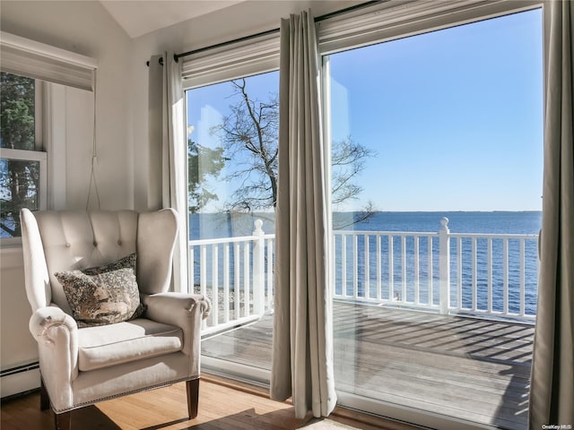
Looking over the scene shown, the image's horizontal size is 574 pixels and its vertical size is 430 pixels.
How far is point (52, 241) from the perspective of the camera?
248cm

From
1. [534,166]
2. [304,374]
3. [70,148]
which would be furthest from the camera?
[70,148]

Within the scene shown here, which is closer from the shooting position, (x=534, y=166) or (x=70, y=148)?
(x=534, y=166)

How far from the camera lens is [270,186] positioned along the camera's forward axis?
275cm

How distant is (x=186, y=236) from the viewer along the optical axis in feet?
10.3

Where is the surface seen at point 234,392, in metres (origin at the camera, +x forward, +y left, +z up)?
(2.67, 0.32, -1.09)

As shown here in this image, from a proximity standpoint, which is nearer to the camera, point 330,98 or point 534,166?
point 534,166

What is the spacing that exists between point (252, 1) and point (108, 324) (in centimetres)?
208

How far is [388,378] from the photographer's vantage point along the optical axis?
2.38 metres

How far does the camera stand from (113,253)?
8.91 ft

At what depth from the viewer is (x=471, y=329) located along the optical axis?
215cm

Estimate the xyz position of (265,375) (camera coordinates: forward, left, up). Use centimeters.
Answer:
(276, 13, -102)

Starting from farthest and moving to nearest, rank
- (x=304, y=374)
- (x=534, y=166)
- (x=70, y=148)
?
(x=70, y=148) > (x=304, y=374) > (x=534, y=166)

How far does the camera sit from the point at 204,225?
10.1 ft

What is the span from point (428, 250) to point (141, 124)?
2.29m

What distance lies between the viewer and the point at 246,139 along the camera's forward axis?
2850mm

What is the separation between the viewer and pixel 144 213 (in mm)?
2861

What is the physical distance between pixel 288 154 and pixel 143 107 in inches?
56.5

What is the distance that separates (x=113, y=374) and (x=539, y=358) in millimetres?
1890

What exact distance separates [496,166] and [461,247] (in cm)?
43

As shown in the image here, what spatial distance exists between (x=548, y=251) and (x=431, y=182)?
2.10 feet

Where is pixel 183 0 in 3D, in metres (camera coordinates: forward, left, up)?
(2.91, 0.69, 1.44)
